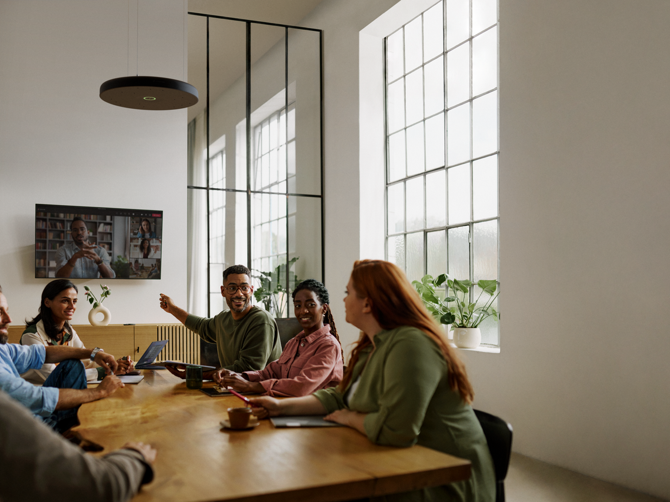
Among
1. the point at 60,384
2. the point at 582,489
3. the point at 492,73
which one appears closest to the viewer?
the point at 60,384

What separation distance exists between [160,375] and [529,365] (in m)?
2.52

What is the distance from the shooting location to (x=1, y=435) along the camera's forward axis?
3.35 feet

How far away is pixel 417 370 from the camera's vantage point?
5.51 ft

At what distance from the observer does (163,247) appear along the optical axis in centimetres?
605

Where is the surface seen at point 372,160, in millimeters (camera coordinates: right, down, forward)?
(407, -1001, 6463)

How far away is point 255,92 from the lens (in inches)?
283

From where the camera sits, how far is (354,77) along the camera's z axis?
6.54 metres

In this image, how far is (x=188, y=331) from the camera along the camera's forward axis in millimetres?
5810

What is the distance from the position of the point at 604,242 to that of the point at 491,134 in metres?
1.67

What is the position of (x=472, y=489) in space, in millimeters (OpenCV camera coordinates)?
(399, 692, 1709)

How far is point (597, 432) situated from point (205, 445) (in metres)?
2.82

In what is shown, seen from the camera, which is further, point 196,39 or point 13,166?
point 196,39

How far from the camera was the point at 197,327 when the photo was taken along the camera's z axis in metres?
3.95

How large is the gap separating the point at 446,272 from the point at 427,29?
2.46 metres

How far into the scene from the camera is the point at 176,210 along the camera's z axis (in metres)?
6.11

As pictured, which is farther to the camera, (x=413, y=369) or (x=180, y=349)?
(x=180, y=349)

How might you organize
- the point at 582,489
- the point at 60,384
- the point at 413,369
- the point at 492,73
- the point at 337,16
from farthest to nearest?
the point at 337,16 → the point at 492,73 → the point at 582,489 → the point at 60,384 → the point at 413,369

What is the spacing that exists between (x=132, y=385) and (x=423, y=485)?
1830 millimetres

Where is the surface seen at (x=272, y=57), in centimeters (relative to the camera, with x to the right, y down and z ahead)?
(-81, -247, 745)

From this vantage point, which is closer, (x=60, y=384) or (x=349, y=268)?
(x=60, y=384)

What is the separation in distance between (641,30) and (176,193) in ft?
14.5

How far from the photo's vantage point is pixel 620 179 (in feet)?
11.5
